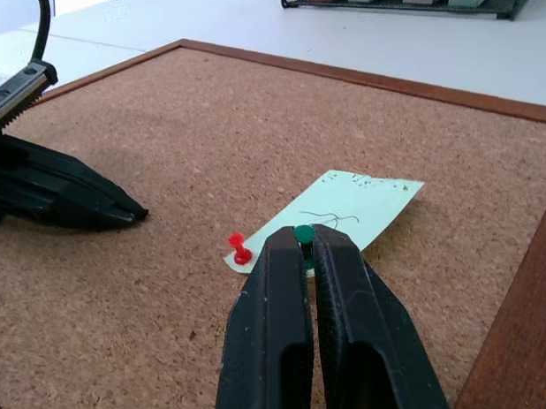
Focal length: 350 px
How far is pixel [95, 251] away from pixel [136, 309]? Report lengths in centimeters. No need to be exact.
Roughly 4 cm.
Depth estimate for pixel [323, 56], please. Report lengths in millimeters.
The camera is 335 mm from pixel [323, 56].
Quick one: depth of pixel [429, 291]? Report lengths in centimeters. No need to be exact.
Depth: 12 cm.
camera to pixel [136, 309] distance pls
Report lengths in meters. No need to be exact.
Pixel [136, 309] sits about 0.13 m away.
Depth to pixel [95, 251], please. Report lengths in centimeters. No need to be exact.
Roughly 15 cm.
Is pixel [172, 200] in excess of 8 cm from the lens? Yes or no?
Yes
